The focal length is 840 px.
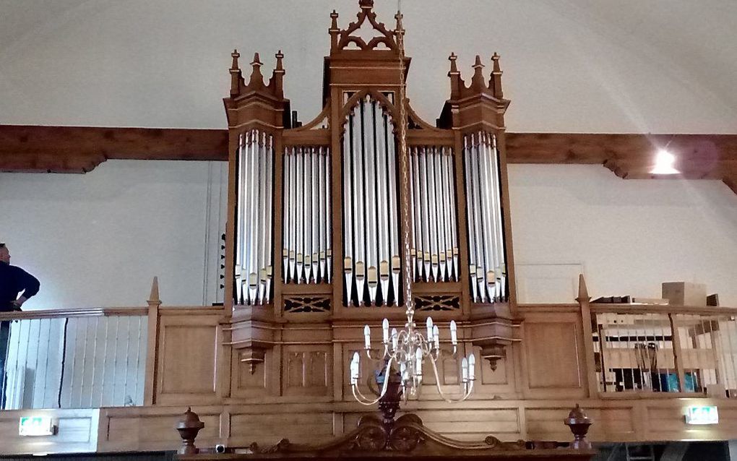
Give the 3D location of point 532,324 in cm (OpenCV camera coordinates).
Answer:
(177, 101, 909)

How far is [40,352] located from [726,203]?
9.52m

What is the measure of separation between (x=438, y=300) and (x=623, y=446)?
3.74m

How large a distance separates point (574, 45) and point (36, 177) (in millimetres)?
7683

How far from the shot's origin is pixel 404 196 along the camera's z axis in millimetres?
9188

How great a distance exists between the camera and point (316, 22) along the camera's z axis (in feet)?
38.7

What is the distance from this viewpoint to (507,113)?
11.9 m

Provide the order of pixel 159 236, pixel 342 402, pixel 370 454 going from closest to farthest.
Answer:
pixel 370 454 < pixel 342 402 < pixel 159 236

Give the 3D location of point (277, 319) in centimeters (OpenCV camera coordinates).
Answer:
(-95, 93, 880)

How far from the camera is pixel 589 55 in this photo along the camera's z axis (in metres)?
12.2

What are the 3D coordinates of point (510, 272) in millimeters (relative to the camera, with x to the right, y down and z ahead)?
(1542, 451, 9148)

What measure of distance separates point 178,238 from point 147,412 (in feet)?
9.98

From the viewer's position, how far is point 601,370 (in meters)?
9.26

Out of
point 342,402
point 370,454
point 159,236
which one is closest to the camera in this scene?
point 370,454

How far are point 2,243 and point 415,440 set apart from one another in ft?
20.4

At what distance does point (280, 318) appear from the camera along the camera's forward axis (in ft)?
29.0

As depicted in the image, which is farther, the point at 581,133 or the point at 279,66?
the point at 581,133

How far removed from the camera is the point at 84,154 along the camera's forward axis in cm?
1059

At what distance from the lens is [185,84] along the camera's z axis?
11531 mm

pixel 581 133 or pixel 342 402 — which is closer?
pixel 342 402

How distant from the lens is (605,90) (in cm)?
1212

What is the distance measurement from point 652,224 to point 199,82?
6581 millimetres

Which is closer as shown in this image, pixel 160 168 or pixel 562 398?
pixel 562 398
